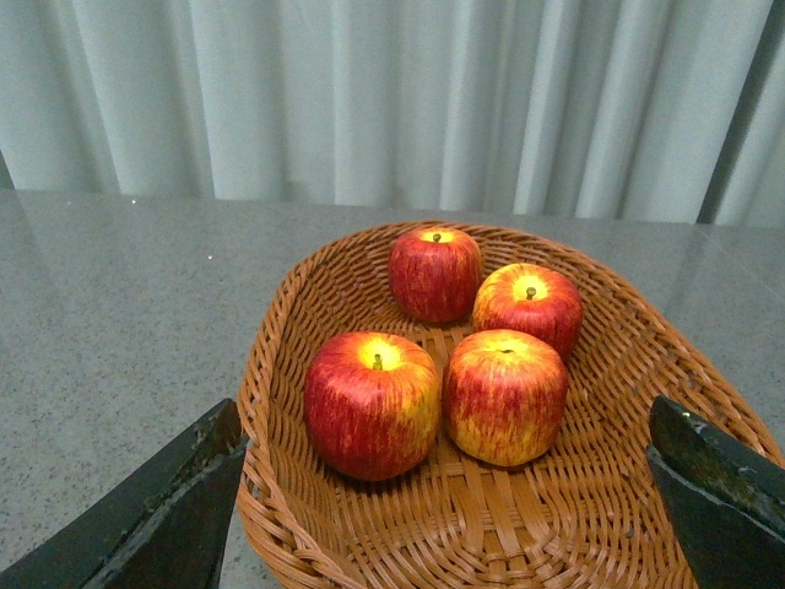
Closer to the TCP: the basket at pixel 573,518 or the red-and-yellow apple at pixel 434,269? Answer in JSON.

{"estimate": "basket"}

